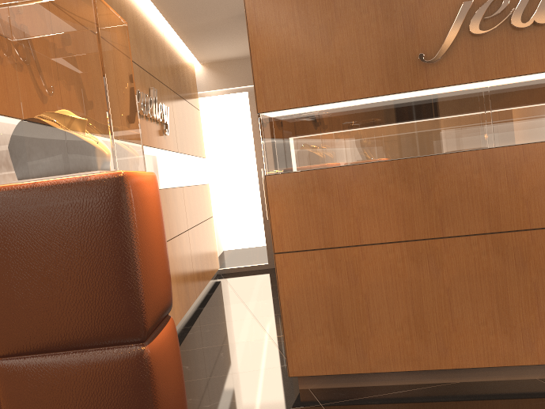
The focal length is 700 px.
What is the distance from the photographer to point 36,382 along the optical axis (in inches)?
76.8

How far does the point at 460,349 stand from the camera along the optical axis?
4398 millimetres

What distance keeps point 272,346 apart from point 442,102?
8.76 feet

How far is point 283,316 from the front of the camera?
462cm

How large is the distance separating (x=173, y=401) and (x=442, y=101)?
9.42 ft

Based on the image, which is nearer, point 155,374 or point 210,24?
point 155,374

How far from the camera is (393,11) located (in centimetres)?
436

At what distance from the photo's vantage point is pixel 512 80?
4.25 metres

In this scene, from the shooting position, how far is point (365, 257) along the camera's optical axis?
14.7 feet

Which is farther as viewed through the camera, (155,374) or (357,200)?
(357,200)

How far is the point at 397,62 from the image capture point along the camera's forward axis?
437 cm

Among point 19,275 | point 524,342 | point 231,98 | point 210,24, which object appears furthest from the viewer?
point 231,98

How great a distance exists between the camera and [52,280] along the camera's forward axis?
193cm

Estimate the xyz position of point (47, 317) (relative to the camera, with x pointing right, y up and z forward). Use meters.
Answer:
(-0.63, -0.32, 1.94)

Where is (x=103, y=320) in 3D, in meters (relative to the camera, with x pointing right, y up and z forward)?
(-0.47, -0.32, 1.94)

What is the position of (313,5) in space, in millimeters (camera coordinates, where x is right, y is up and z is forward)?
(257, 1246, 4455)

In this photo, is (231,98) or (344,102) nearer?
(344,102)

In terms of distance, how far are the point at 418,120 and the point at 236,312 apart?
3.99 meters

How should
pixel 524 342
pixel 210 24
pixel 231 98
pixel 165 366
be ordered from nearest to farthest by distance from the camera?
1. pixel 165 366
2. pixel 524 342
3. pixel 210 24
4. pixel 231 98

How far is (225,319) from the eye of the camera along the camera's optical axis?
740 cm

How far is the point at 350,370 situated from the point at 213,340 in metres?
2.17

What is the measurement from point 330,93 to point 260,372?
2.13 m

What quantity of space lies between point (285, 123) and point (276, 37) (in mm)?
545
